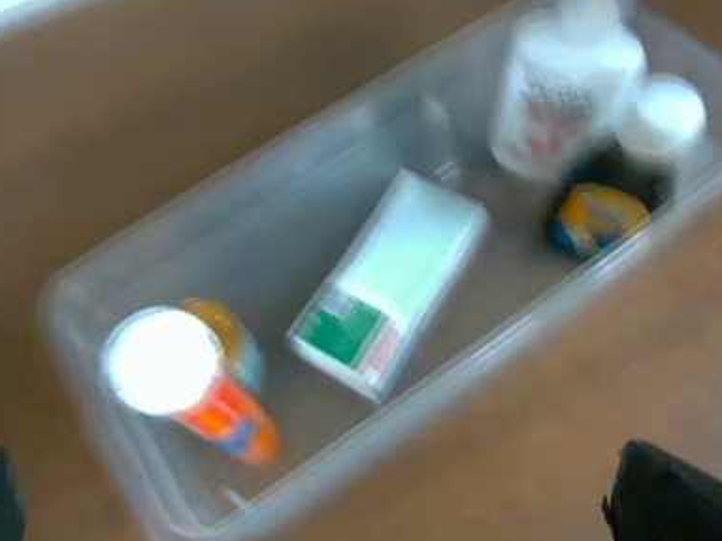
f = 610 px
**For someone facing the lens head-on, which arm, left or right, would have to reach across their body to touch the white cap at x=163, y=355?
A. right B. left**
B.

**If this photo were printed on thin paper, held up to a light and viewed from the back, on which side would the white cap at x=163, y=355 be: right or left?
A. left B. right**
B.

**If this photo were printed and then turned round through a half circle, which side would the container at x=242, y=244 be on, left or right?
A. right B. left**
A.

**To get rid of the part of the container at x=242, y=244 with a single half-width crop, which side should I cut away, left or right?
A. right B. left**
B.

